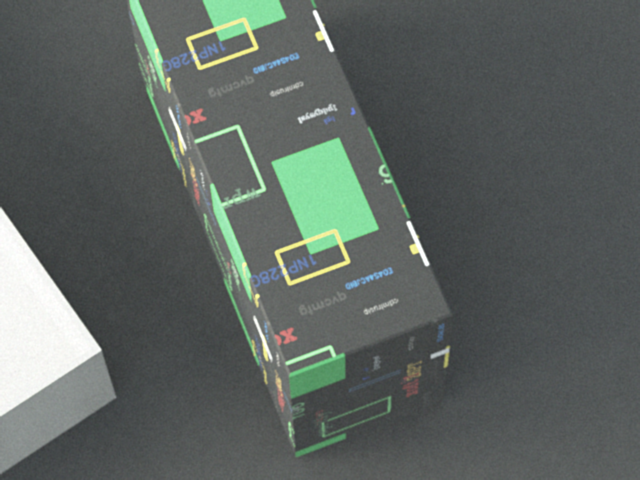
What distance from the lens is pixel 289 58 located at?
2.620 ft

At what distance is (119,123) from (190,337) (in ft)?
0.319

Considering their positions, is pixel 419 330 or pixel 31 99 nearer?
pixel 419 330

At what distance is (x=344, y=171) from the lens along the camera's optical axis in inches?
30.76

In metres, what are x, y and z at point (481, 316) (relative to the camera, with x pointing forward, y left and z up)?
(0.862, -0.063, -0.030)

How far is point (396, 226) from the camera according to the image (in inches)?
30.43

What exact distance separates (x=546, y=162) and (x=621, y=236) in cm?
4.3

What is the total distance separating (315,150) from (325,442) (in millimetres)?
121

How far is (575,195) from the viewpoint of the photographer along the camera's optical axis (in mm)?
881

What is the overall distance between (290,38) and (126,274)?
0.128m

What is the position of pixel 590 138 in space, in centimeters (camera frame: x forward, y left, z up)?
(89.0, -10.9, 4.1)

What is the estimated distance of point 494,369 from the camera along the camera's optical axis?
0.853 m

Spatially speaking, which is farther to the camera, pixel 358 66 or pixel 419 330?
pixel 358 66

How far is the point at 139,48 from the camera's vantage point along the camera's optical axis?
86.4 cm

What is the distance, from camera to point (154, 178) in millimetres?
886

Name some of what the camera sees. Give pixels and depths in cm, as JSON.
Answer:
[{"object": "box", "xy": [297, 212], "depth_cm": 77.6}]

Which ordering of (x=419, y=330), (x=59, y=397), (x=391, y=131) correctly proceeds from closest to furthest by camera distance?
(x=419, y=330) → (x=59, y=397) → (x=391, y=131)

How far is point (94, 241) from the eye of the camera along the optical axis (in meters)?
0.876
